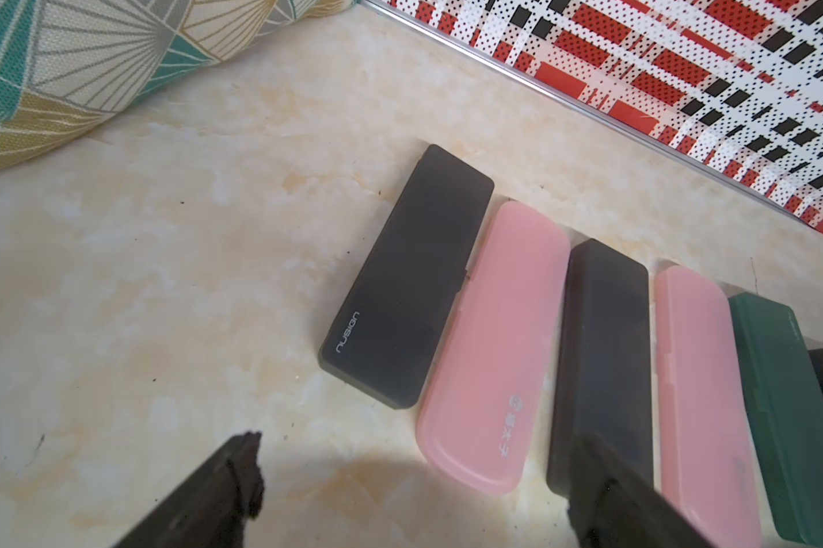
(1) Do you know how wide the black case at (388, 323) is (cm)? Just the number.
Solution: 6.7
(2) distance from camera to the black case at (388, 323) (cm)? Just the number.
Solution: 25.7
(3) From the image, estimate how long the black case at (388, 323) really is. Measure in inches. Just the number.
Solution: 7.5
